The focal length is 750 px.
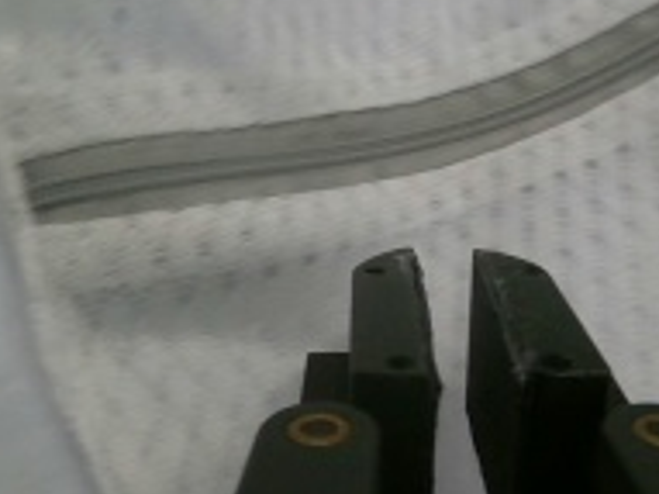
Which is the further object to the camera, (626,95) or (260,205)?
(626,95)

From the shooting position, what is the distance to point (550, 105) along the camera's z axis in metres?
0.14

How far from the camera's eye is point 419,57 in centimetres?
13.3

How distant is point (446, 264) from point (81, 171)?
0.178 feet

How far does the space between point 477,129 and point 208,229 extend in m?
0.05

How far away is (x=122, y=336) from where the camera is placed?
0.319 ft

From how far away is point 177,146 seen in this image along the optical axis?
107mm

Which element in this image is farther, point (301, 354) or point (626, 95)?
point (626, 95)

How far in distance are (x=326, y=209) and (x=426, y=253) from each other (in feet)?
0.06

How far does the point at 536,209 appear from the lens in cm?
12.6

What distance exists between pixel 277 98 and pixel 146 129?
0.02 meters

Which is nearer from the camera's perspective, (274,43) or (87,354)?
(87,354)

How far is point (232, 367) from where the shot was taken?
0.326 feet

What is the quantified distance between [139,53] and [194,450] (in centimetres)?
5.6

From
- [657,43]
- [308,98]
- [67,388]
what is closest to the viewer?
[67,388]

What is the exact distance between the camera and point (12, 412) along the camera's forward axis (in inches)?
4.02

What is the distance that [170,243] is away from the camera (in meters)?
0.10

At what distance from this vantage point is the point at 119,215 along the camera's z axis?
3.94 inches

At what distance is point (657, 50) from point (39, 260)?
0.388ft

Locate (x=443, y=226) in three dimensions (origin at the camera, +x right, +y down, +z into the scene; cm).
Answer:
(1.8, -0.3, 11.8)

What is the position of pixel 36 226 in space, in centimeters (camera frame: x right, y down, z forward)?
(-3.7, -0.2, 9.7)

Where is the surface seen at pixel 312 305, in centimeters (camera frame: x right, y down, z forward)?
(-0.2, 0.8, 10.5)

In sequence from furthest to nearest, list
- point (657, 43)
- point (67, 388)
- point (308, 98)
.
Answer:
point (657, 43) → point (308, 98) → point (67, 388)
